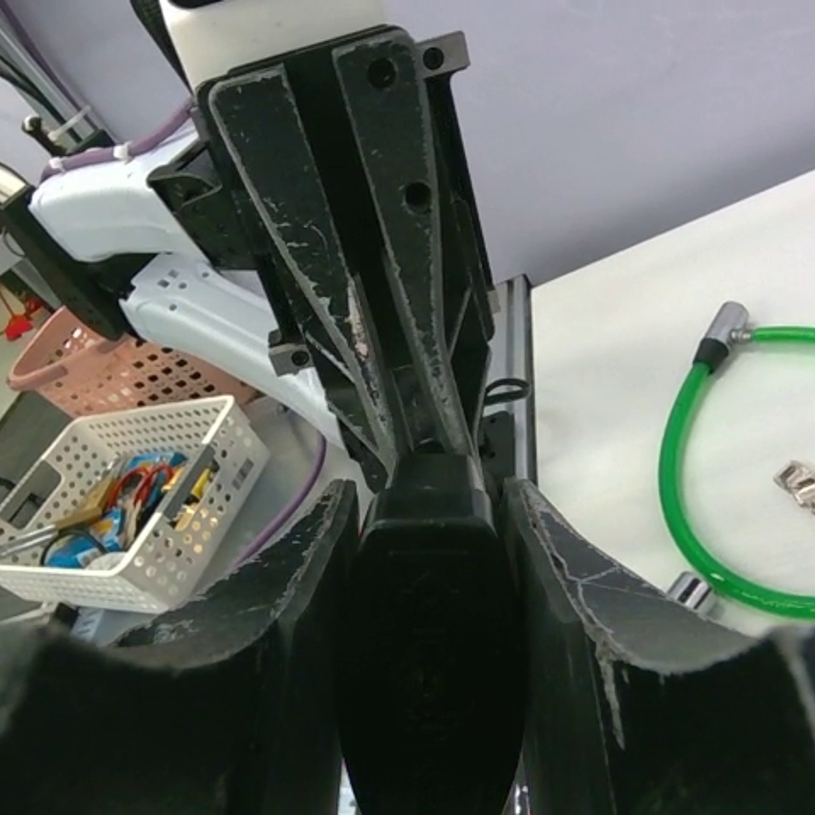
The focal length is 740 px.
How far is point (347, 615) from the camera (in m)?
0.107
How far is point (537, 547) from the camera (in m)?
0.105
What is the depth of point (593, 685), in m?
0.069
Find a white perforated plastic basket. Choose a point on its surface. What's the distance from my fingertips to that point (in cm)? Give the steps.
Where the fingertips would meet: pixel (433, 492), depth ≈ 15.0 cm
White perforated plastic basket: pixel (218, 425), depth ≈ 69.7 cm
Ahead = object depth - fingertip depth = 69.7 - 15.0 = 54.7 cm
Right of the fingertips ≈ -21.0 cm
Down from the fingertips ≈ -0.2 cm
Distance = √(ahead² + right² + down²) = √(54.7² + (-21.0)² + (-0.2)²) = 58.6 cm
